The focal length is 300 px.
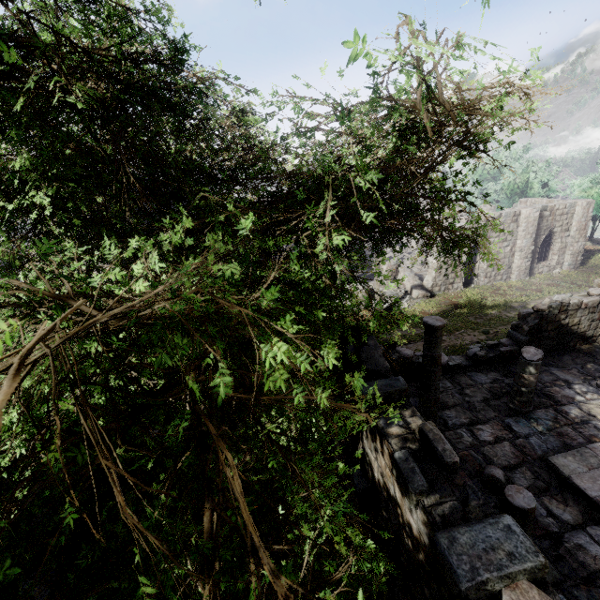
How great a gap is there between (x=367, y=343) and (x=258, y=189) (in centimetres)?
378

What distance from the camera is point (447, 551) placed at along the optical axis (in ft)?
9.14

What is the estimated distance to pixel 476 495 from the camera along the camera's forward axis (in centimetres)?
345

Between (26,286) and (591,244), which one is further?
(591,244)

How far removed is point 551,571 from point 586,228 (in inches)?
1129

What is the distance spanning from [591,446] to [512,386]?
7.81 feet

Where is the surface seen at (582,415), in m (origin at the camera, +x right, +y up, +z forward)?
(9.18, -3.76, 9.74)

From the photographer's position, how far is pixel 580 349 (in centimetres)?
1286

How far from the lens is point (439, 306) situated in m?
22.6

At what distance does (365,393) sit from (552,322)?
11.8 metres

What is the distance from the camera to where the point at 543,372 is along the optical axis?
1183 centimetres

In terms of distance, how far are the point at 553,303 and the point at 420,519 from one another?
12418mm

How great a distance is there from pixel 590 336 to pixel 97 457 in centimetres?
1775

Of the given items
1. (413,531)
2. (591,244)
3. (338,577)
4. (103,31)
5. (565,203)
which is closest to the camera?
(103,31)

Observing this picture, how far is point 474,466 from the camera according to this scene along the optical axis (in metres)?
8.61

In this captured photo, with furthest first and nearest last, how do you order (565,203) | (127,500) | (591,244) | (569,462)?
(591,244)
(565,203)
(569,462)
(127,500)

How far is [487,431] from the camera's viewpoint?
963 cm

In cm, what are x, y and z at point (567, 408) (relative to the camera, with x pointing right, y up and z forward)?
(899, -364, 1008)

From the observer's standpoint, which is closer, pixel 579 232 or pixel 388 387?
pixel 388 387

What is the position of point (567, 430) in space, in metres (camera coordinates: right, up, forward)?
(8.28, -4.05, 9.28)

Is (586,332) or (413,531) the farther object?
(586,332)

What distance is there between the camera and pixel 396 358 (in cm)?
1180

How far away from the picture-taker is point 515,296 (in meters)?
22.7
